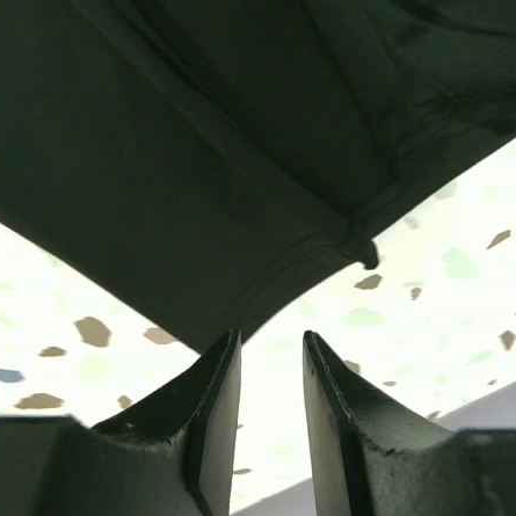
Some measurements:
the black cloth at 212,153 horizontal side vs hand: Left
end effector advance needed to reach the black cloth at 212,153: 61 mm
